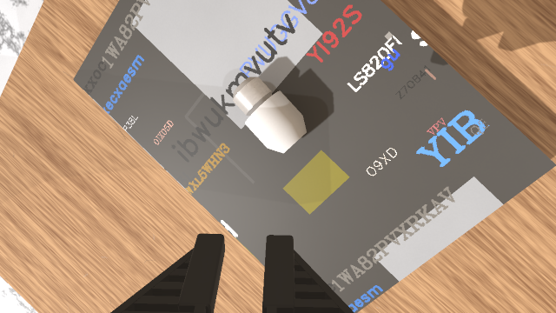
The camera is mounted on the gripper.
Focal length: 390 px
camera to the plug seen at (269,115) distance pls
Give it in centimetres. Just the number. 17.2
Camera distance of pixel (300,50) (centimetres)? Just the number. 18.2
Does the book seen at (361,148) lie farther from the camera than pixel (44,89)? no
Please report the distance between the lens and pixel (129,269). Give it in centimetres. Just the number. 26.8
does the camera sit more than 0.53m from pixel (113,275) no
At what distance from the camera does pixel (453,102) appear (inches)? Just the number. 6.7
